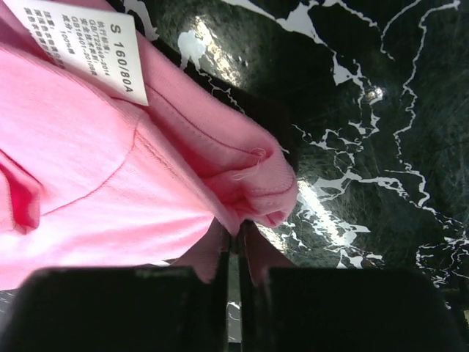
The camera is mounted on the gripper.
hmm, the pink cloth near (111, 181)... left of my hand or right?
left

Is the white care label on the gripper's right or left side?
left

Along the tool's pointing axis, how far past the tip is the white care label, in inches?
0.3 inches

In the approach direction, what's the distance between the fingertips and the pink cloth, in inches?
0.3 inches

